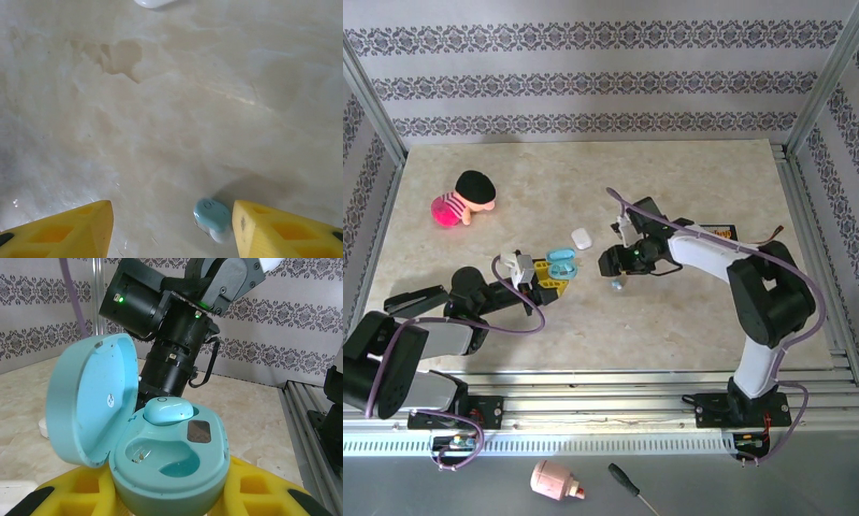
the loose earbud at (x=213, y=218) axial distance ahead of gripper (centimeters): 1.7
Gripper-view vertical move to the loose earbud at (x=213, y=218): down
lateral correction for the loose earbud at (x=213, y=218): right
